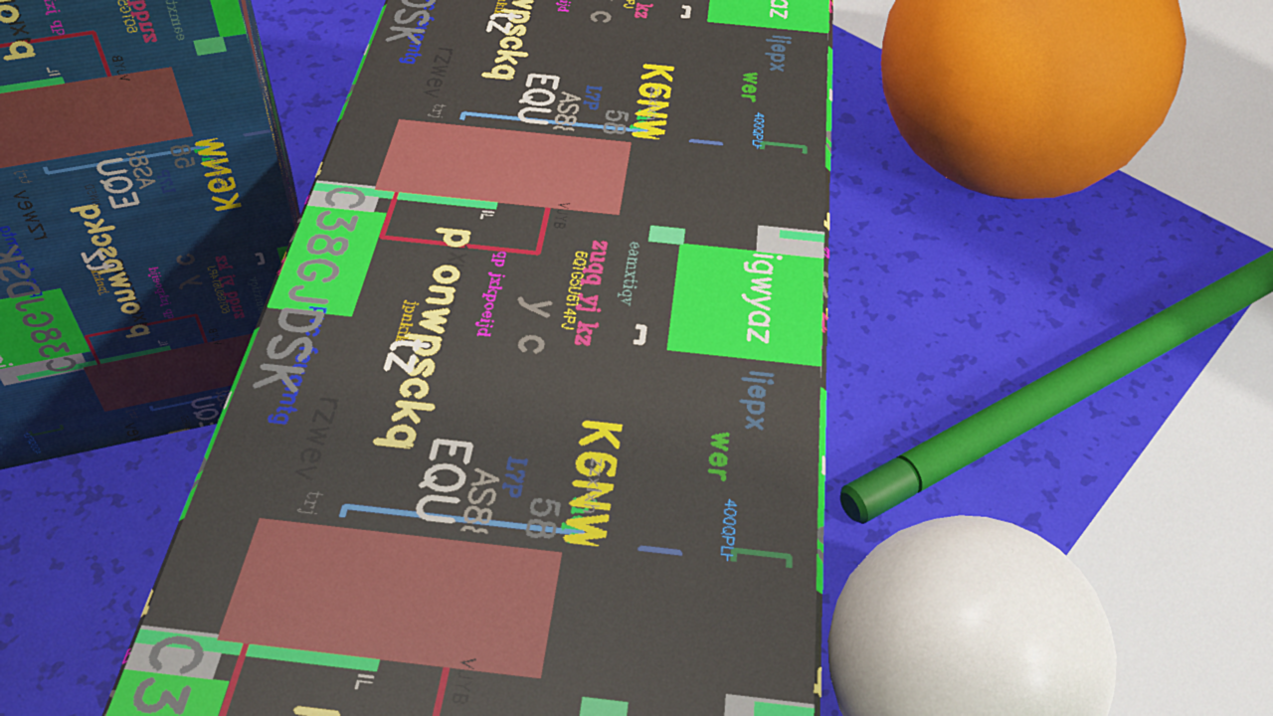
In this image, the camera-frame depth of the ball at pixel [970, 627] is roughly 6.9 inches.
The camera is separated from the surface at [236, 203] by 8.0 inches.
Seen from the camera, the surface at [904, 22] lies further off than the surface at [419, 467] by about 4.7 inches.
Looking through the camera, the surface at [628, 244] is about 6.7 inches away.
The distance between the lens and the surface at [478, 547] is 5.5 inches.
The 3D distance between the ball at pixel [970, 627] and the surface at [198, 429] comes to 5.9 inches.
